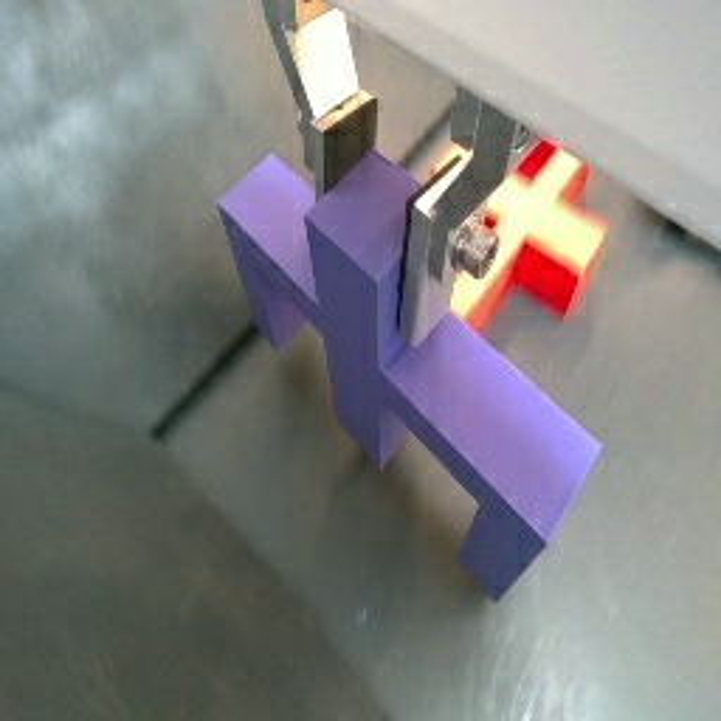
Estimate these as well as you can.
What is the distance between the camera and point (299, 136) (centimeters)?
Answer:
27.6
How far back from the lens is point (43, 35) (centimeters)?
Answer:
21.1
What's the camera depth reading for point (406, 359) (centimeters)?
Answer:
15.7
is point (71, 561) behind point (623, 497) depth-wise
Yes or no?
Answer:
No.
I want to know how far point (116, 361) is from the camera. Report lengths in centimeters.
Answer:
22.1
